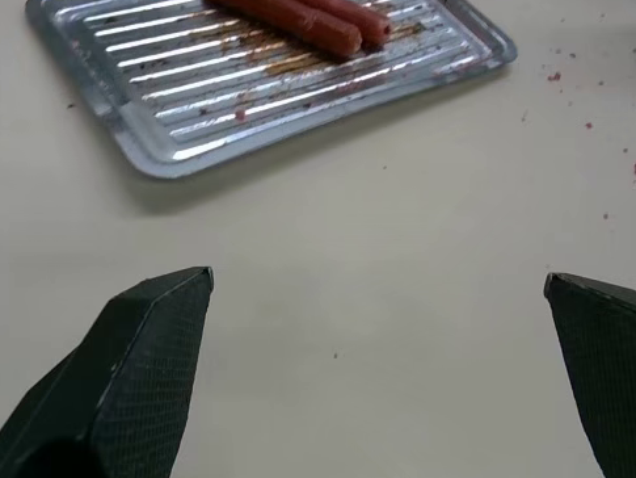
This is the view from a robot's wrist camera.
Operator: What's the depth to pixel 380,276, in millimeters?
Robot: About 203 mm
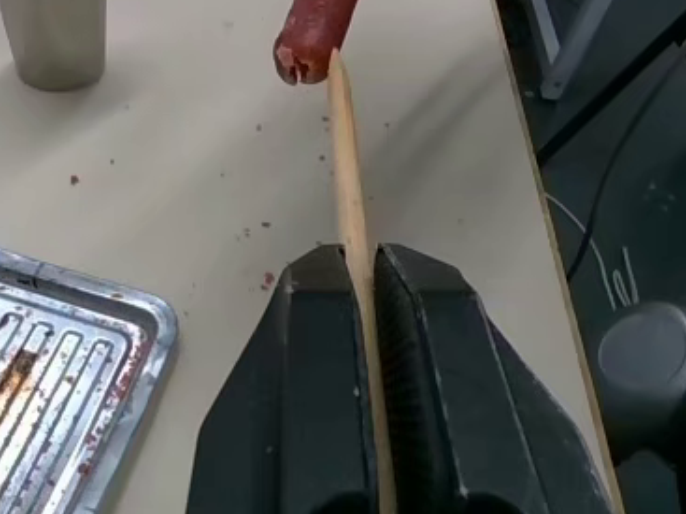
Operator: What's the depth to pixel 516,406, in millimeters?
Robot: About 68 mm
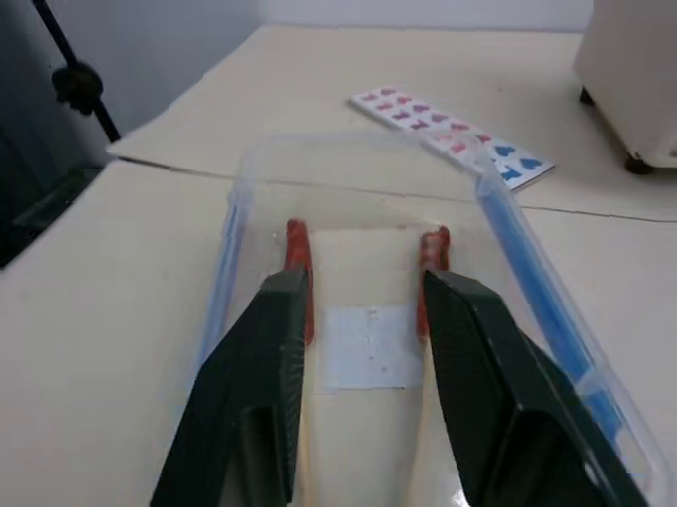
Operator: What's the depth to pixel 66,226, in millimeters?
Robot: About 293 mm
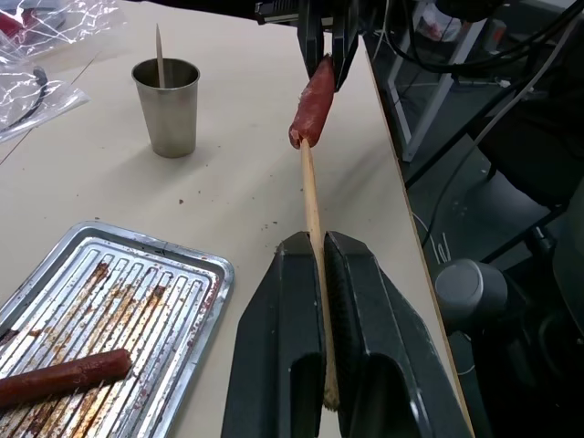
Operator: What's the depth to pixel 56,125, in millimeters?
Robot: About 383 mm
